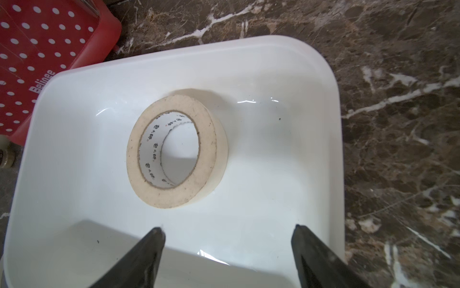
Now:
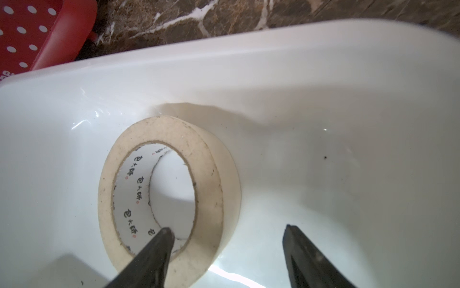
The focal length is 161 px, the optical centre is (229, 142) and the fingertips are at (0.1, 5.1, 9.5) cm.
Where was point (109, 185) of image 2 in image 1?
[136, 144]
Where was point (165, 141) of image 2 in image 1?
[178, 109]
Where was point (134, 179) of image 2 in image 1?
[151, 143]
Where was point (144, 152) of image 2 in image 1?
[161, 121]
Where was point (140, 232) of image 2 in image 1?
[156, 178]
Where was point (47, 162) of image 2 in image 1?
[75, 140]
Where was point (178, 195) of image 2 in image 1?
[183, 155]
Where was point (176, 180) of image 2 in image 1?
[182, 145]
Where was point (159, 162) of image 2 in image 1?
[169, 134]
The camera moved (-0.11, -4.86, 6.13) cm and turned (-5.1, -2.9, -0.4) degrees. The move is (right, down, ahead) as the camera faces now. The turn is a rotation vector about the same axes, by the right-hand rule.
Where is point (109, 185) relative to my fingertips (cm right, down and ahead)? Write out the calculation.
Match in image 1: (136, 144)
Lens distortion: small
Without the rotation = (136, 144) rotated by (5.1, 2.9, 0.4) degrees = (146, 129)
Disparity in y = 129 − 185 = -56 px
Pixels from centre = 129 − 142 = -13 px
Depth = (focal length × move down − pixels from centre × move ahead) / disparity = (161 × (-4.86) − (-13) × 6.13) / (-56) = (-782.46 − (-79.69)) / (-56) = -702.77 / (-56) = 12.5 cm
Right of the camera ≈ -9.3 cm
Down from the camera ≈ 3.1 cm
From the fingertips = (right, down, depth) − fingertips = (-9.3, 3.1, 12.5) − (0.1, 5.1, 9.5) = (-9.4, -2.0, 3.0) cm
Between the fingers? no
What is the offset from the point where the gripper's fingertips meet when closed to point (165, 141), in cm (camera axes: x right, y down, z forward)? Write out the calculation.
Match in image 1: (178, 109)
Lens distortion: small, but non-square pixels can throw off triangulation
Depth ≈ 11.4 cm
Right of the camera = (x − centre x) × depth / focal length = (165 − 229) × 11.4 / 161 = -4.5 cm
Down from the camera = (y − centre y) × depth / focal length = (141 − 142) × 11.4 / 161 = -0.1 cm
From the fingertips = (right, down, depth) − fingertips = (-4.5, -0.1, 11.4) − (0.1, 5.1, 9.5) = (-4.6, -5.2, 1.9) cm
Between the fingers? no
